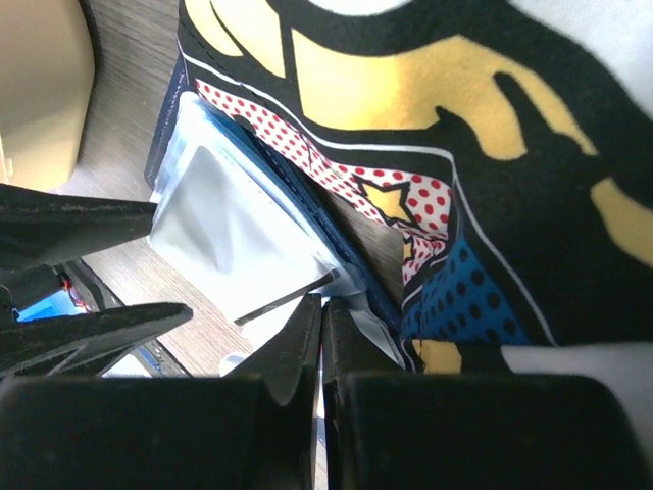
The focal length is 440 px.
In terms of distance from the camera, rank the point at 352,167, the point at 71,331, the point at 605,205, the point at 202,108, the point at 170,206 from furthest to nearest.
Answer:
the point at 170,206
the point at 71,331
the point at 202,108
the point at 352,167
the point at 605,205

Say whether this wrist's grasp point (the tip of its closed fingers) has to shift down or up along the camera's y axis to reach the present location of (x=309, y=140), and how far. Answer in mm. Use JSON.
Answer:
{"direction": "up", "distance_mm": 41}

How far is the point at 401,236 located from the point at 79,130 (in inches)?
7.45

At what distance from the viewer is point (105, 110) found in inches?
8.13

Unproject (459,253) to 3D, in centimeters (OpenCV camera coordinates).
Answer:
(2.4, 0.2, 7.9)

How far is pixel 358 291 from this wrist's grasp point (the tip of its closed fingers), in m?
0.03

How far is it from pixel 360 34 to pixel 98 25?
0.15m

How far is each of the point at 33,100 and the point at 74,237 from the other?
5.5 centimetres

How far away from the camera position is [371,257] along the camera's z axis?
0.13 m

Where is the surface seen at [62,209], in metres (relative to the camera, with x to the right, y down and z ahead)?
(-0.093, -0.012, 0.155)

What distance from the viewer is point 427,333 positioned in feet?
0.32

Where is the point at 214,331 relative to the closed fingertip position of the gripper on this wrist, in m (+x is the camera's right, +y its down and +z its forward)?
(-0.065, 0.032, 0.115)

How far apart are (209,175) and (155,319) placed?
5.7 centimetres

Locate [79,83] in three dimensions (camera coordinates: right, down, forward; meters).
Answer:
(-0.100, -0.066, 0.179)

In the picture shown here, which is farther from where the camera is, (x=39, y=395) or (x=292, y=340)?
(x=292, y=340)

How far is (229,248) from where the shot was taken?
162 millimetres

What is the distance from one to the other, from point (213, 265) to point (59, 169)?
0.465 ft

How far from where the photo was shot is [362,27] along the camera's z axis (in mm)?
65

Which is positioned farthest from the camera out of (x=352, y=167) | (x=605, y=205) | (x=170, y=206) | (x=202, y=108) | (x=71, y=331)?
(x=170, y=206)

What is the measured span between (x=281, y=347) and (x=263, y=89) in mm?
54

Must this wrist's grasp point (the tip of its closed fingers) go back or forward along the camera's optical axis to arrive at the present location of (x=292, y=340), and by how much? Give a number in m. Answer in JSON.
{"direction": "back", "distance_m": 0.049}

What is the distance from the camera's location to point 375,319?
0.13 meters

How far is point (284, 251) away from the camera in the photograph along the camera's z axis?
139 millimetres

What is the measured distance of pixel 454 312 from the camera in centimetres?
8.6

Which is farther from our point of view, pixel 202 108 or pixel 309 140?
pixel 202 108

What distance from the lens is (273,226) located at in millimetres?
134

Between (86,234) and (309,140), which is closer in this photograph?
(309,140)
